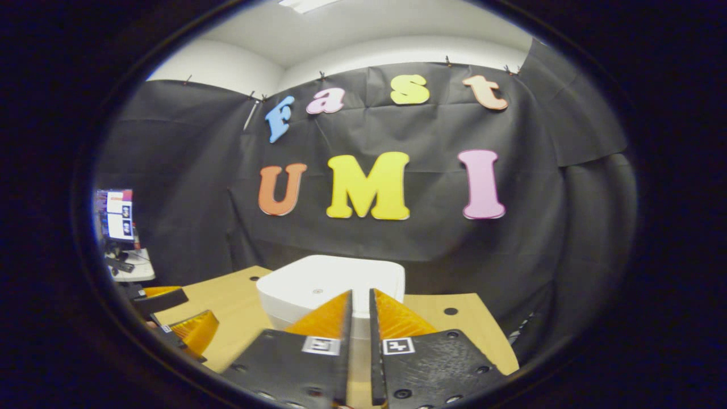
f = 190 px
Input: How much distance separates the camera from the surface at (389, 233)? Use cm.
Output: Depth: 71.8 cm.
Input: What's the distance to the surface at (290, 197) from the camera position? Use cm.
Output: 87.4 cm from the camera.
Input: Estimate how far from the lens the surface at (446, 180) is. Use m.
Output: Approximately 0.636 m.
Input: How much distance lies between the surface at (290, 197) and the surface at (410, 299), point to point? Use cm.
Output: approx 78.1 cm
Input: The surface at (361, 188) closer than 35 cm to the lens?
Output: No
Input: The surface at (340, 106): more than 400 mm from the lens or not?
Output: Yes
